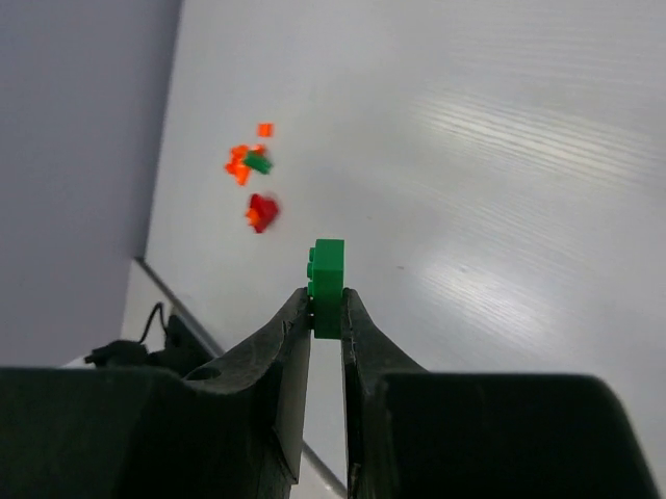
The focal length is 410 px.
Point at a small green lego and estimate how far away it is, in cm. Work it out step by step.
Pixel: (330, 272)
Opposite edges: (325, 239), (325, 338)
Apparent size = 338 − 239 = 99 px
Actual size ≈ 3.4 cm
Distance = focal length × actual size ÷ apparent size = 410 × 3.4 ÷ 99 = 14.1 cm
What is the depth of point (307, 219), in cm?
46.4
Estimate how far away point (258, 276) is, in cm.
53.4
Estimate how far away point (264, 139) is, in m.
0.515
